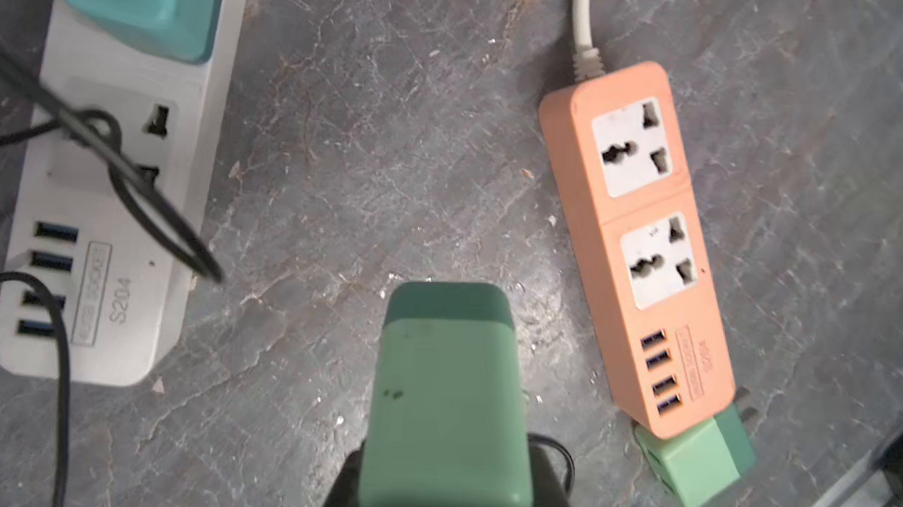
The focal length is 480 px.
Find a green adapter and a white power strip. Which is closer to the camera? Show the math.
Green adapter: at (445, 488), depth ~ 7.8 cm
White power strip: at (77, 240), depth ~ 15.8 cm
Comparison: 7.8 < 15.8
Answer: green adapter
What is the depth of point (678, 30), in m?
0.241
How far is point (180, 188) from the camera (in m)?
0.164
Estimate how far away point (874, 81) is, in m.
0.274
